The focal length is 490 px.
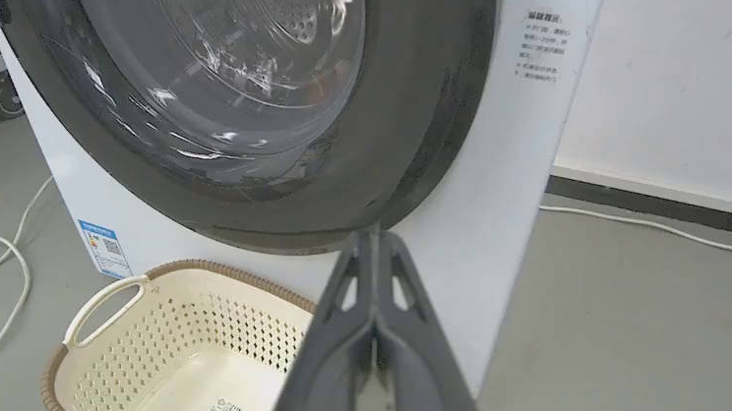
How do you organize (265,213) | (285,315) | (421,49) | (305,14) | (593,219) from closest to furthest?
(421,49), (305,14), (265,213), (285,315), (593,219)

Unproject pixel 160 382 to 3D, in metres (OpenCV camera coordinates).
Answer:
(-0.276, 0.238, 0.633)

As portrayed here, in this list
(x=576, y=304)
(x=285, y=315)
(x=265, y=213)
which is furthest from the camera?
(x=576, y=304)

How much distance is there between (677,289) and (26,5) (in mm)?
976

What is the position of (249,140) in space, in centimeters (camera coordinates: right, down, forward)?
(-12.1, -6.8, 49.9)

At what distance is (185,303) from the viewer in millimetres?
638

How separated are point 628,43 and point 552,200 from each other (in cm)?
32.6

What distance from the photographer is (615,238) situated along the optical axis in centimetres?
90.7

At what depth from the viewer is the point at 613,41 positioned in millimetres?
816

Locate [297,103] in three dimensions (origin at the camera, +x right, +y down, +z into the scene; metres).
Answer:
(-0.067, -0.099, 0.472)

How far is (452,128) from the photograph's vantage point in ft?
1.101

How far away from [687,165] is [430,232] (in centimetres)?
67.5

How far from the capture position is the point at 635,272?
2.737ft

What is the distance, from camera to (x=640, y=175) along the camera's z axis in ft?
3.025

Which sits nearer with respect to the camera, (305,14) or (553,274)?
(305,14)

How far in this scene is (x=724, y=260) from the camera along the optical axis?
0.859 metres

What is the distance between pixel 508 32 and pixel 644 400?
56.3 centimetres

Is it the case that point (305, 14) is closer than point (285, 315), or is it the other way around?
point (305, 14)

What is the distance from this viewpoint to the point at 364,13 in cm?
35.4

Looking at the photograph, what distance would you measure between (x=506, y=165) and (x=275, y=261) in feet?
0.997

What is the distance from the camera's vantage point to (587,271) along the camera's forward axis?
2.737ft

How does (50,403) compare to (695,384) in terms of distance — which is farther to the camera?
(695,384)

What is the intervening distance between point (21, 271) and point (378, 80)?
0.780 meters
